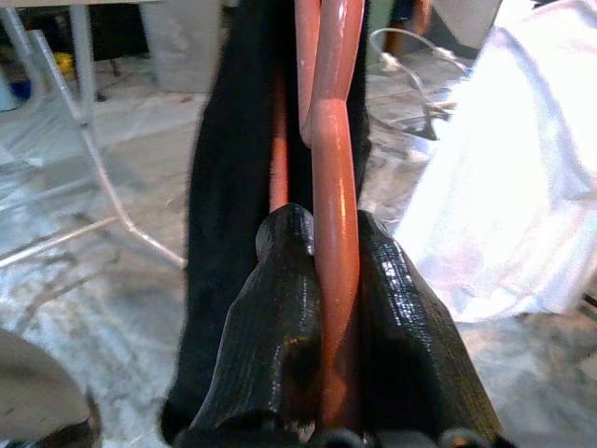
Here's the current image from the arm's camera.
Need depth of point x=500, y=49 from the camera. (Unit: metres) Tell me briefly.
From where the picture was taken, point x=500, y=49 is about 0.589 metres away.
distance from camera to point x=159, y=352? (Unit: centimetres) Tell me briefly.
In camera coordinates, point x=159, y=352 has a depth of 88.9 centimetres.
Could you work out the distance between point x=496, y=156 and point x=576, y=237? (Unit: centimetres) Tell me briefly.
Measured in 3D, the distance from point x=496, y=156 to point x=576, y=237 is 26.2 centimetres.
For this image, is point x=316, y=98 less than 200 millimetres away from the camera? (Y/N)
Y.
